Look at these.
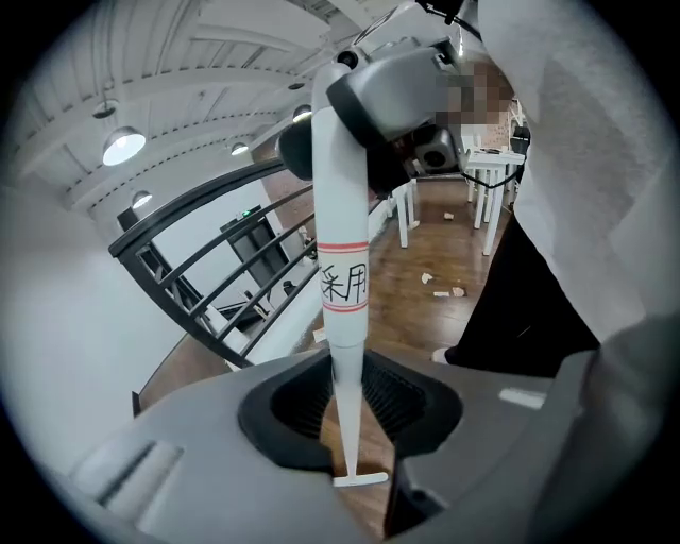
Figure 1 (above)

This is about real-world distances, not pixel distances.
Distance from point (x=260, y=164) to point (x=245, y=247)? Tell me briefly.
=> Looks like 6.40m.
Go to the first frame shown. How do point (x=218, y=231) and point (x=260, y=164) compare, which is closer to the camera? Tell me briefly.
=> The closer one is point (x=260, y=164).
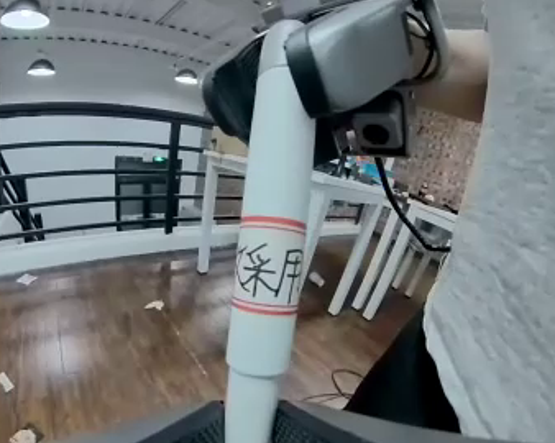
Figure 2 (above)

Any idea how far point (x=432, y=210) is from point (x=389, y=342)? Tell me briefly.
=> Somewhere around 0.78m.
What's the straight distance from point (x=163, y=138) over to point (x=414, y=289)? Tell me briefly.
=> That's roughly 6.98m.
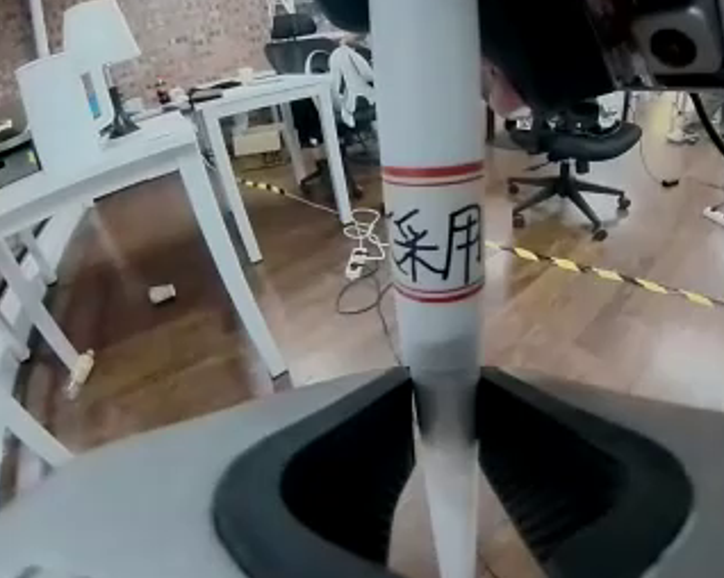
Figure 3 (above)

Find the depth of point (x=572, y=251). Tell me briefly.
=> 1.29m, roughly.
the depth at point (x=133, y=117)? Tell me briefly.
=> Maybe 1.20m.
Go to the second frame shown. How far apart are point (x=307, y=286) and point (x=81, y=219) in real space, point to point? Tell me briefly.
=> Close to 6.51m.
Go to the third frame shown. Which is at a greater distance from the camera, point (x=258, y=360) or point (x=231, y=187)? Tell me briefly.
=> That's point (x=231, y=187).
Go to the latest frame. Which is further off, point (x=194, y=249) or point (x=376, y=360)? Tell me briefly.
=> Point (x=194, y=249) is deeper.
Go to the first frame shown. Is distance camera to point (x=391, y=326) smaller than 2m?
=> yes
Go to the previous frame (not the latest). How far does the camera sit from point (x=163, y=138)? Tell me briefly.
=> Close to 6.63m.
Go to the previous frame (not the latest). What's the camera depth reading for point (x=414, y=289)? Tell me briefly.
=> I'd estimate 2.19m.
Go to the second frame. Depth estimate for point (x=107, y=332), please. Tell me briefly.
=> 0.86m or so.
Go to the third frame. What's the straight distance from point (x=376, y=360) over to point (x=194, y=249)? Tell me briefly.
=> It's about 1.32m.
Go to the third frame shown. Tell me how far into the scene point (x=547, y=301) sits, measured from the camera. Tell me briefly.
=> About 1.12m.
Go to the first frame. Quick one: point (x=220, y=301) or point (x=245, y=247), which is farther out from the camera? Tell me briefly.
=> Point (x=245, y=247).
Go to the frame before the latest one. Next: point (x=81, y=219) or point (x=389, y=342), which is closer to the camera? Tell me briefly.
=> It's point (x=389, y=342).
